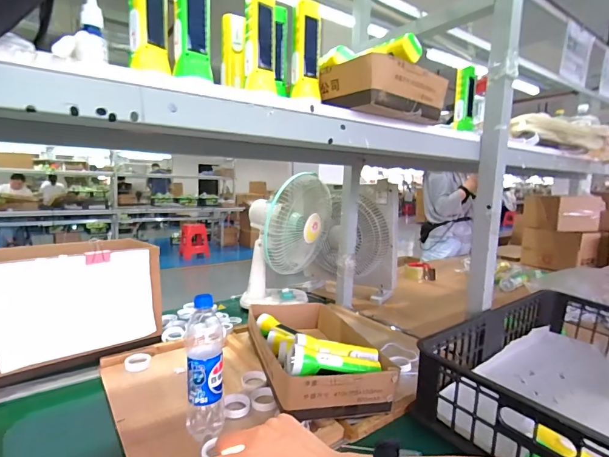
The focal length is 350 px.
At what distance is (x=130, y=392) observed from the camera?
2.320 ft

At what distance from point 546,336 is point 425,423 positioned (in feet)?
1.868

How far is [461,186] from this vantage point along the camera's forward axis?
215.6 cm

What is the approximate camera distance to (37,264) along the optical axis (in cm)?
72.1

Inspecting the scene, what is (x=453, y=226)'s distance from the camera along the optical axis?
7.342ft

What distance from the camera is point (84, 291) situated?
78.1 cm

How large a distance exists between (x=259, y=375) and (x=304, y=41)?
0.647 metres

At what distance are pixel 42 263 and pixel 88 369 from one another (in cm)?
25.5

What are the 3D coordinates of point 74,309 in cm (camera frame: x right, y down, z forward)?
(-50.5, 17.7, 76.9)

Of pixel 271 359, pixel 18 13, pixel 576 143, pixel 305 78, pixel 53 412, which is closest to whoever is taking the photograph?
pixel 18 13

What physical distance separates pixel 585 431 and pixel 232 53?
2.446ft

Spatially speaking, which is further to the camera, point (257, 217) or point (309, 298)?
point (309, 298)

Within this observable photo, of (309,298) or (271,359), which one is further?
(309,298)

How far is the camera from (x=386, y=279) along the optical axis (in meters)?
1.327

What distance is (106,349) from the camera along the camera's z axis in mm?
818

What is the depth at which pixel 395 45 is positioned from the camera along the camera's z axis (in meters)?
0.555

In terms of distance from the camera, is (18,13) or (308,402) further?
(308,402)

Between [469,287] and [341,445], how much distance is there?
506 millimetres

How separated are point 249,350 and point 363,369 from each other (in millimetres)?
359

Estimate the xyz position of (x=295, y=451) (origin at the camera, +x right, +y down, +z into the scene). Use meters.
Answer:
(-0.007, 0.187, 0.298)

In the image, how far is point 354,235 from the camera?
3.937 feet

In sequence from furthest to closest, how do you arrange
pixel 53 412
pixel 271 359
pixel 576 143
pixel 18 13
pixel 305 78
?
pixel 576 143
pixel 53 412
pixel 271 359
pixel 305 78
pixel 18 13

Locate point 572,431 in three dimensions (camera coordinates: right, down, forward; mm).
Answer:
(335, 254, 452)
